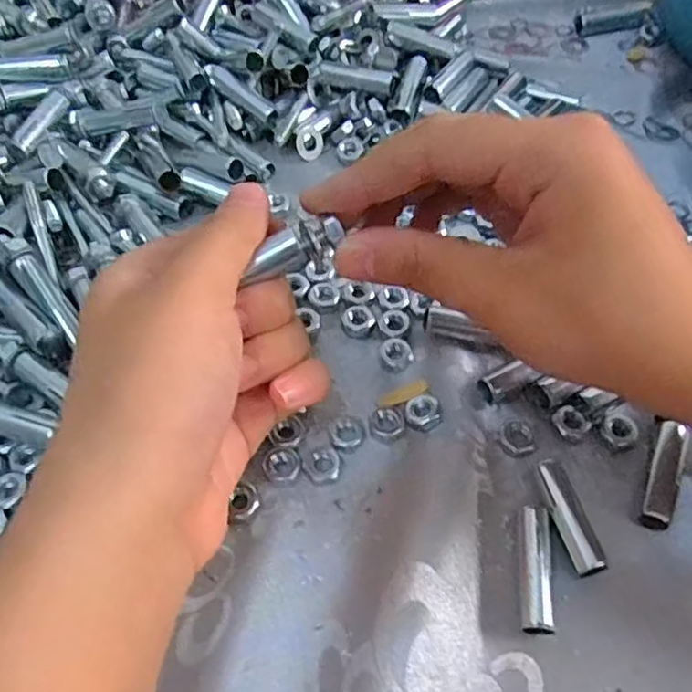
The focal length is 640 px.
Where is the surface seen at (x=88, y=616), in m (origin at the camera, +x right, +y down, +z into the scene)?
(-0.056, 0.059, 0.141)

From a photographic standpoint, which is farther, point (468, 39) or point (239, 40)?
point (468, 39)

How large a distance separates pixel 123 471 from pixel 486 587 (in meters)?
0.127

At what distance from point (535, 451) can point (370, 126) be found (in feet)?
0.627

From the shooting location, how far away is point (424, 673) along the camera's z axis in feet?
0.632

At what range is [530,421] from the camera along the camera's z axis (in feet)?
0.812

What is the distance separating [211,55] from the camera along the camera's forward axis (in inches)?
13.67

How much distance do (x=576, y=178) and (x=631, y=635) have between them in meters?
0.144

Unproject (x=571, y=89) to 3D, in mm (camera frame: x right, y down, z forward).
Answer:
(126, -143, 361)

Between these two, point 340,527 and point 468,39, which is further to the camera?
point 468,39

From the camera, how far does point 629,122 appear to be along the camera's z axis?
349 millimetres

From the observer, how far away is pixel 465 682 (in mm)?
195

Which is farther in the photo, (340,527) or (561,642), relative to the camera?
(340,527)

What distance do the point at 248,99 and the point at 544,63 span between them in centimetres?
17.5

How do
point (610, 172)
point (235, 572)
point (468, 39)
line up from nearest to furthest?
point (610, 172) < point (235, 572) < point (468, 39)

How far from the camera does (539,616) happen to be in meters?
0.199

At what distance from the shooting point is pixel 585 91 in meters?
0.361

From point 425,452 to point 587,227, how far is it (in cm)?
10.5

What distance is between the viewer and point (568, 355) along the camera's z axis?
178 millimetres

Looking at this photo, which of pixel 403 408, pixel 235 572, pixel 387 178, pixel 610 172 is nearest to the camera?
pixel 610 172

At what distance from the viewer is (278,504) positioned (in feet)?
0.762

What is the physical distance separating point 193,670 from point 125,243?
0.174m

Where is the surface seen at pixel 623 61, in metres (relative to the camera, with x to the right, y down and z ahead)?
(0.162, -0.166, 0.376)
